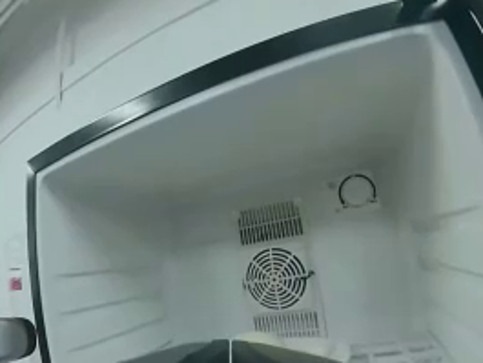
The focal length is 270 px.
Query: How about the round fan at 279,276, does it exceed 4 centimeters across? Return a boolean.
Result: True
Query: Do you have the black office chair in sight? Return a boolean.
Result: False
